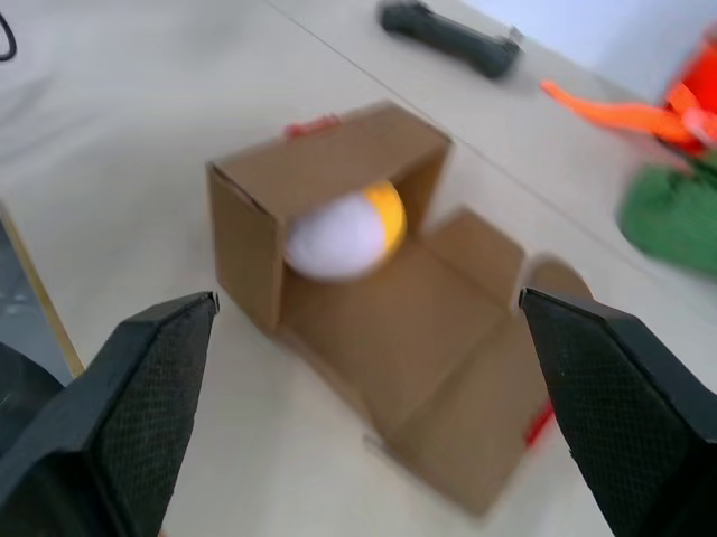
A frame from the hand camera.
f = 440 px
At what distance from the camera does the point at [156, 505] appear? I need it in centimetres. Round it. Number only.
7
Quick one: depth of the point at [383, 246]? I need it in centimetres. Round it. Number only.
27
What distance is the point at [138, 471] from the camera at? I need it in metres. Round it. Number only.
0.06
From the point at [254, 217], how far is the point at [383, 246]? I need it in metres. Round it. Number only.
0.09
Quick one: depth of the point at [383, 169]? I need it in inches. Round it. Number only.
10
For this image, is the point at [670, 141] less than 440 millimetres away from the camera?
No
